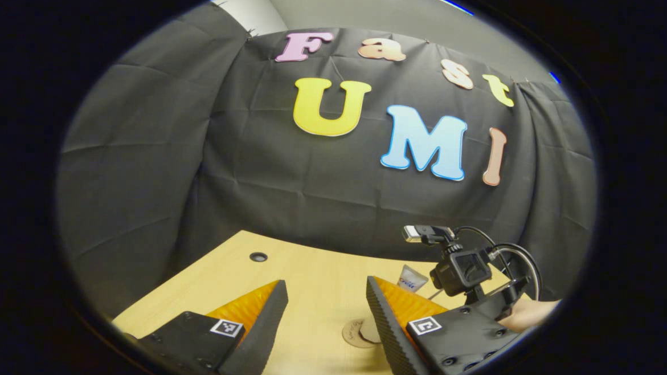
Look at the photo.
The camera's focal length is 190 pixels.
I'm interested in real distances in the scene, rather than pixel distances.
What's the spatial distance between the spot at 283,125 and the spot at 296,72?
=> 0.39 m
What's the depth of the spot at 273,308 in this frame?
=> 0.09 m
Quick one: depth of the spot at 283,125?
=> 0.81 m
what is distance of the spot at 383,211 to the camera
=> 0.81 m
